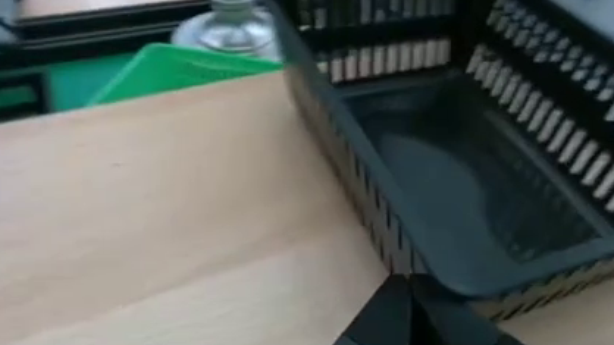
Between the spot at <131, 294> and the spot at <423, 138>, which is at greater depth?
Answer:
spot at <423, 138>
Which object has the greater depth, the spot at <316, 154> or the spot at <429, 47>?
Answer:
spot at <429, 47>
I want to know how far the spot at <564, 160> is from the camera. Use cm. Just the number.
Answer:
18.1
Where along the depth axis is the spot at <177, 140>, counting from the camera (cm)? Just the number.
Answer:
19.9
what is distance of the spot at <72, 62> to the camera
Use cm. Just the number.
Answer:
52.8
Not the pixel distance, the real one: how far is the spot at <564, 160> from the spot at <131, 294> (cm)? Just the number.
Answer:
16.4
